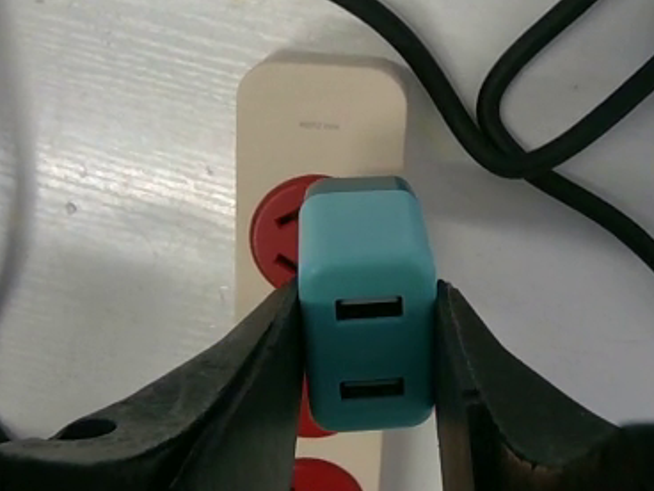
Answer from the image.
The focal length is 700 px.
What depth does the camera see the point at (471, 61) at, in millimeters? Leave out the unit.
200
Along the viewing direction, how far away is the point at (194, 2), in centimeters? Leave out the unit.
20.9
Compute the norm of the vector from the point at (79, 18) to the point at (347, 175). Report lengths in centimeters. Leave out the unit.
9.9
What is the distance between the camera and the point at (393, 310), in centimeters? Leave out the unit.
12.6
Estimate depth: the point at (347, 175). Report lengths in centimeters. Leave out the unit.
18.8
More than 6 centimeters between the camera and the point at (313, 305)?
yes
